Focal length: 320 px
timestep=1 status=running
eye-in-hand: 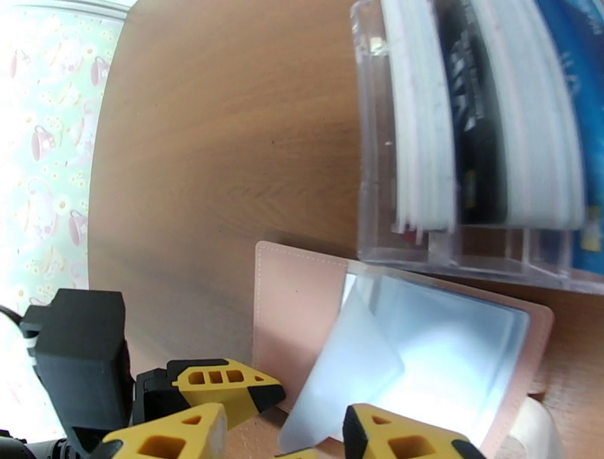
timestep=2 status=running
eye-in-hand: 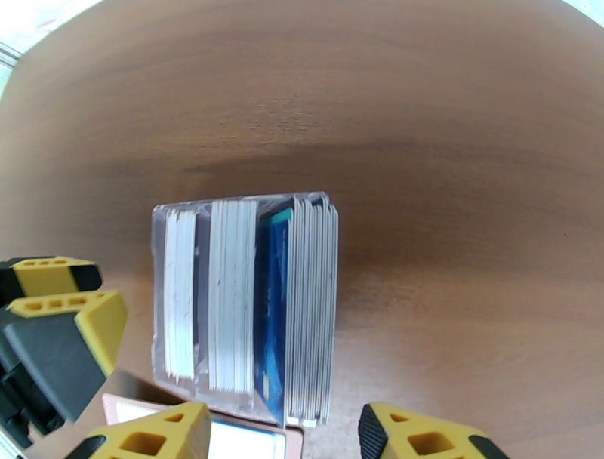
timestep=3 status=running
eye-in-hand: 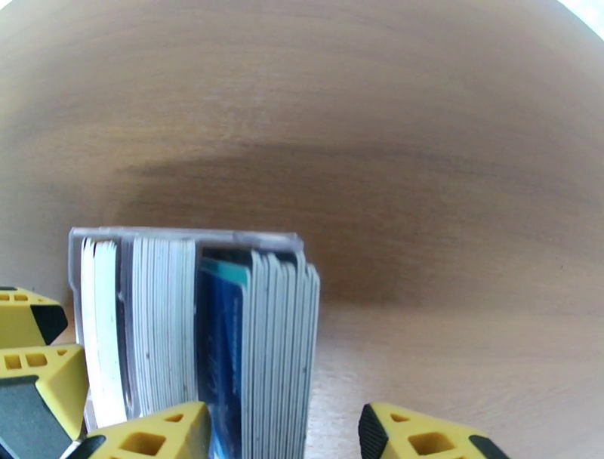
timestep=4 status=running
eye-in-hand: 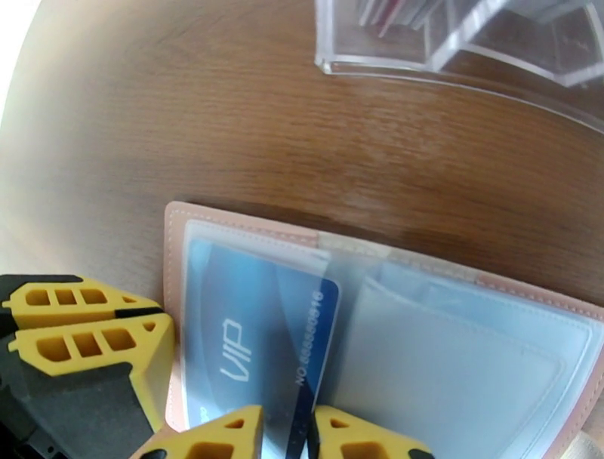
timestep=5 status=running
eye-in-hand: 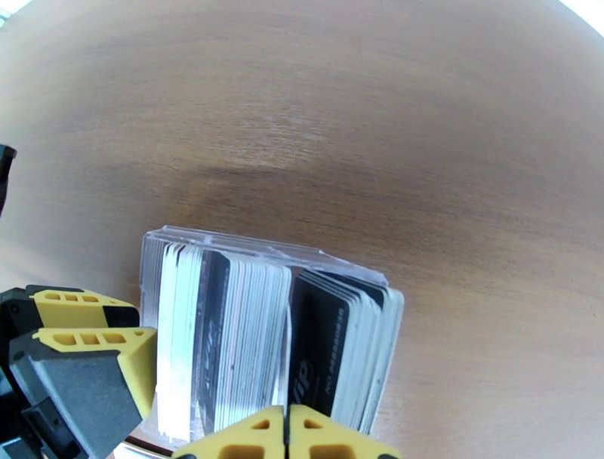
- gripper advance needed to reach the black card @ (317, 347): 0.6 inches
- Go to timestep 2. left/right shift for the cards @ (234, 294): 1.2 inches to the left
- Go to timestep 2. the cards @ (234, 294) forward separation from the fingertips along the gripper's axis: 2.2 inches
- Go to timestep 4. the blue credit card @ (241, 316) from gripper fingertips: 1.4 inches
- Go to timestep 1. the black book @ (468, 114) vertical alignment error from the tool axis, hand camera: 3.3 inches up
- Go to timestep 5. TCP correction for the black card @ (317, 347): 0.2 inches to the right, 0.5 inches up
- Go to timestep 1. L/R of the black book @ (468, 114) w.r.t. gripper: Right
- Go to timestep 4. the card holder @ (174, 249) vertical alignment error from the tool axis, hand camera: 1.3 inches up
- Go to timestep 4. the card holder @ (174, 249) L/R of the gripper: Left
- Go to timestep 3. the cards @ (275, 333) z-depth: 3.0 inches
